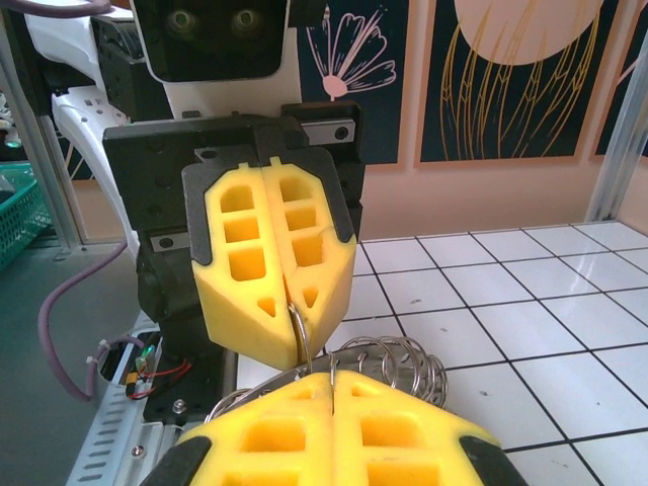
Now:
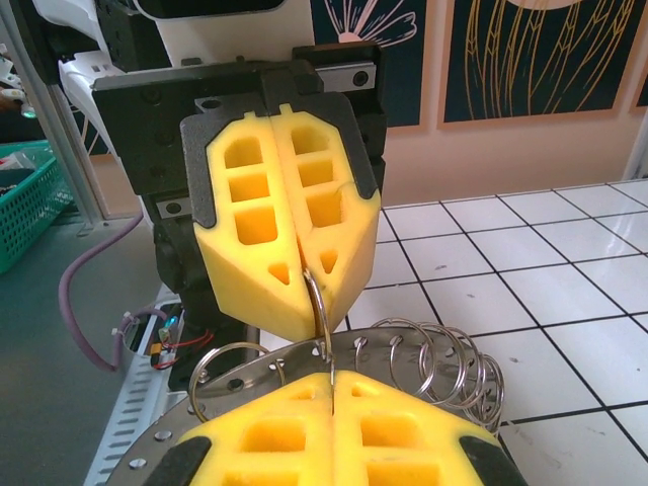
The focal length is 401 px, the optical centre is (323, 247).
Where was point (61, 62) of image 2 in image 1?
[54, 95]
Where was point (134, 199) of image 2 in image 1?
[114, 225]
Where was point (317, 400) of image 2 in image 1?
on the gripper
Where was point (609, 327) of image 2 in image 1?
[572, 362]
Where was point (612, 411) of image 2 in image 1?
[574, 444]
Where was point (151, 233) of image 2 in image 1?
[134, 262]
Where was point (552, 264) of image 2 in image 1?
[520, 301]
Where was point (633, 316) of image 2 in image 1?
[593, 352]
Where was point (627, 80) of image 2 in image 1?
[586, 131]
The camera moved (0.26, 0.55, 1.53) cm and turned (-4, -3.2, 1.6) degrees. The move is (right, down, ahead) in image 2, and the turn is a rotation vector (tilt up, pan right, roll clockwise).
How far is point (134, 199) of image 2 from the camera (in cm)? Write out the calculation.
In image 1: (114, 225)
Lens distortion: small
With the camera's turn undone = (114, 225) rotated by (4, 3.2, -1.6) degrees = (140, 203)
Disparity in x = 140 - 134 = 6 px, too small to triangulate
Depth by eye ≈ 69.8 cm
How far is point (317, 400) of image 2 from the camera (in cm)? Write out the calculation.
In image 1: it moves with the camera, so can't triangulate
Depth by eye ≈ 7.6 cm
